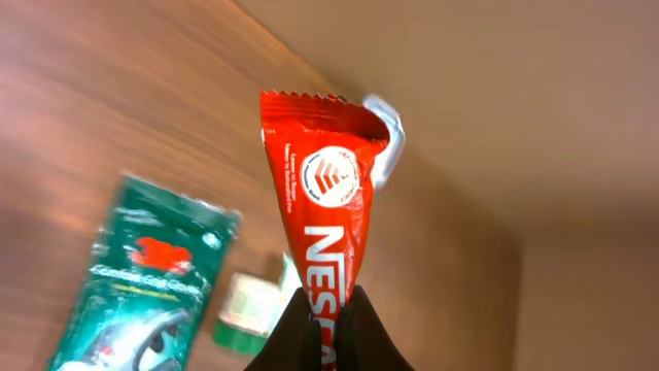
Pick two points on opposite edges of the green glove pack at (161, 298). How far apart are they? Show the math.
True size: about 13.1 cm
Edge pixels: (88, 271), (202, 314)
Size in pixels = sqrt((202 - 88)^2 + (314 - 271)^2) = 122 px
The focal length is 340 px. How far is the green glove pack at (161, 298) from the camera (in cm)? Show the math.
Distance = focal length * true size / size in pixels = 340 * 13.1 / 122 = 36.5 cm
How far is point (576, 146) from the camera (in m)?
0.578
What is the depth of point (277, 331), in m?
0.068
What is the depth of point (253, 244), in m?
0.466
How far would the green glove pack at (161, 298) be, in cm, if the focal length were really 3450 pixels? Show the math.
Distance = focal length * true size / size in pixels = 3450 * 13.1 / 122 = 370.5 cm
